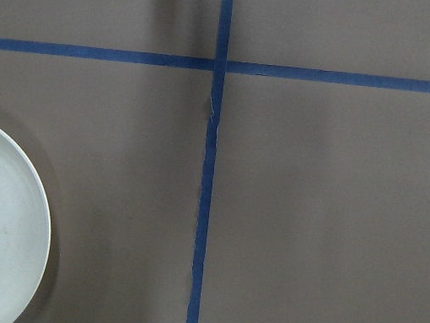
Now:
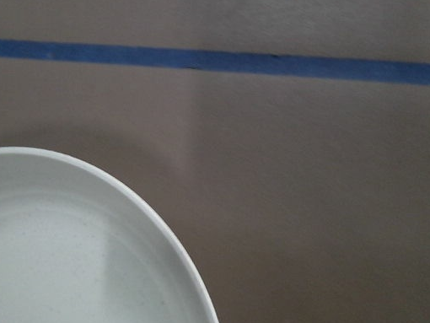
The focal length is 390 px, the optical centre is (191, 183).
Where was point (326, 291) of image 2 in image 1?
[52, 169]
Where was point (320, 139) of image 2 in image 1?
[49, 88]
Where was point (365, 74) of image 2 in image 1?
[72, 53]
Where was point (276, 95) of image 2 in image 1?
[26, 63]
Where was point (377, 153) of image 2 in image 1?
[77, 95]
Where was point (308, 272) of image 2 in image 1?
[42, 160]
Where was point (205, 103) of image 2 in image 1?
out of view
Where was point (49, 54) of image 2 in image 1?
out of view
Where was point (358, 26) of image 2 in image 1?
[69, 26]
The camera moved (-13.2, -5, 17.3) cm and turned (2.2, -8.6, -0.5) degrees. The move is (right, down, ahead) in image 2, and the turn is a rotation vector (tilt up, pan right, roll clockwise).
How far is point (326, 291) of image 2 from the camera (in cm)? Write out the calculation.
In image 1: (52, 169)
Lens distortion: small
Without the rotation = (52, 169) rotated by (-2.2, 8.6, 0.5) degrees = (115, 183)
Disparity in x = 115 - 326 = -211 px
Pixels from centre = 115 - 191 = -76 px
Depth = (focal length * move right - pixels from centre * move ahead) / disparity = (390 * (-13.2) - (-76) * 17.3) / (-211) = (-5148 - (-1314.8)) / (-211) = -3833.2 / (-211) = 18.2 cm
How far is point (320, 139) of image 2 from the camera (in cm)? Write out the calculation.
In image 1: (49, 88)
Lens distortion: small
Without the rotation = (49, 88) rotated by (-2.2, 8.6, 0.5) degrees = (114, 106)
Disparity in x = 114 - 320 = -206 px
Pixels from centre = 114 - 191 = -77 px
Depth = (focal length * move right - pixels from centre * move ahead) / disparity = (390 * (-13.2) - (-77) * 17.3) / (-206) = (-5148 - (-1332.1)) / (-206) = -3815.9 / (-206) = 18.5 cm
